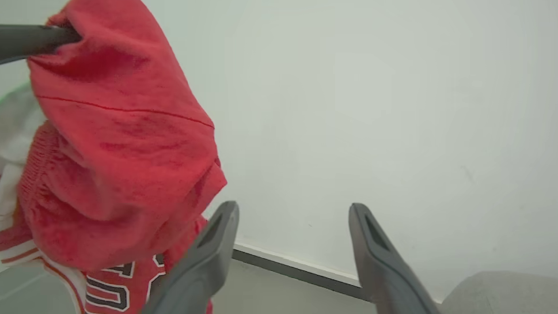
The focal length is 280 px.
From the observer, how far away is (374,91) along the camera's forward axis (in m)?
0.674

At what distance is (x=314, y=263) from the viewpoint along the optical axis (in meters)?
0.836

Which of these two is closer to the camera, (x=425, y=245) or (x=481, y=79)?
(x=481, y=79)

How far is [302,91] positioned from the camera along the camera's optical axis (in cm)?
74.8

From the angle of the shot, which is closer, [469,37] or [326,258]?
[469,37]

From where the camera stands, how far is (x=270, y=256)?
2.899 feet

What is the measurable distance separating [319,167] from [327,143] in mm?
69

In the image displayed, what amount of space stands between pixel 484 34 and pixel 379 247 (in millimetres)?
677

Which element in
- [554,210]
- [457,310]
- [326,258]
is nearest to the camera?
[457,310]

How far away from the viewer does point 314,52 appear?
71.7 cm

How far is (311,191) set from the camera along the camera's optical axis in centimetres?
79.1

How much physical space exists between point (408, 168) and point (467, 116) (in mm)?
168

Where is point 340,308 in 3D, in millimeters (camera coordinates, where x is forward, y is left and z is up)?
(751, -173, -432)

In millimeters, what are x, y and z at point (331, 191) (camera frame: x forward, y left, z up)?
(767, -144, -94)

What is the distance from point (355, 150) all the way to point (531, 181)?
39.8 centimetres

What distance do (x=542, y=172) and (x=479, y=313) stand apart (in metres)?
0.399

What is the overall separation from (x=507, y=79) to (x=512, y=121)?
3.46 inches

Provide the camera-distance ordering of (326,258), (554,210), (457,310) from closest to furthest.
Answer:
1. (457,310)
2. (554,210)
3. (326,258)

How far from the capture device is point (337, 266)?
2.646ft

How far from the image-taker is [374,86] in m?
0.673

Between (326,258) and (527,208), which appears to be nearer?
(527,208)

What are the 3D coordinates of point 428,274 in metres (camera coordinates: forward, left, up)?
(0.699, -0.403, -0.314)

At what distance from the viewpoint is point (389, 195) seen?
704mm
